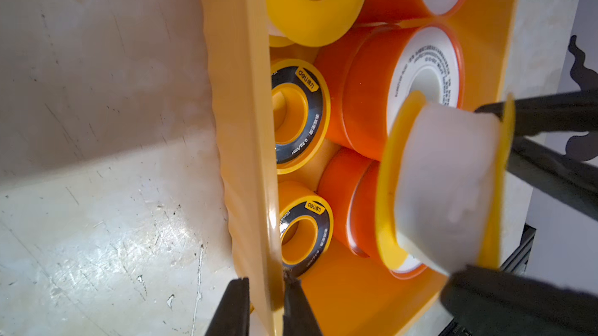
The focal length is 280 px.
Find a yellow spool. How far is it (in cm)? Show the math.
Location: (300, 95)
Edges: (298, 59), (304, 163)
Apparent span = sqrt((304 - 298)**2 + (163 - 59)**2) = 104 px
Actual span ~ 4.9 cm
Depth = focal length * actual span / apparent span = 280 * 4.9 / 104 = 13.2 cm
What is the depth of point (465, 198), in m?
0.076
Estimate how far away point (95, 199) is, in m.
0.118
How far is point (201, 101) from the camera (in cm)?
13.3
